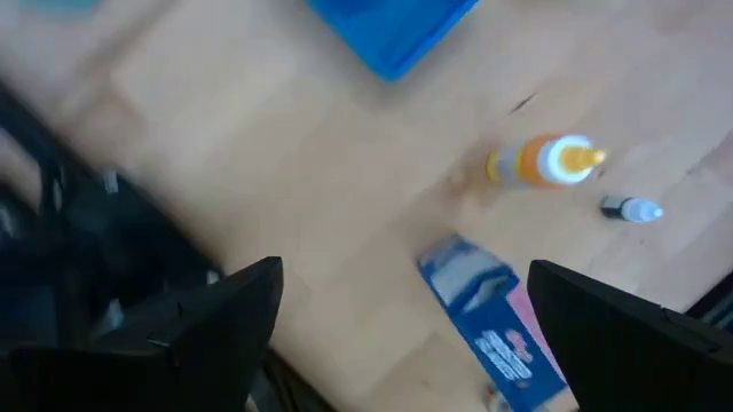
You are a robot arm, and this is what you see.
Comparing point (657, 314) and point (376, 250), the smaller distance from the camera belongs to point (657, 314).
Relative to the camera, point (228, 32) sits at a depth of 11.3 inches.
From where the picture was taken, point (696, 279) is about 12.5 inches away.
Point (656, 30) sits 11.7 inches from the camera.
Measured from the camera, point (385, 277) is 12.2 inches away.
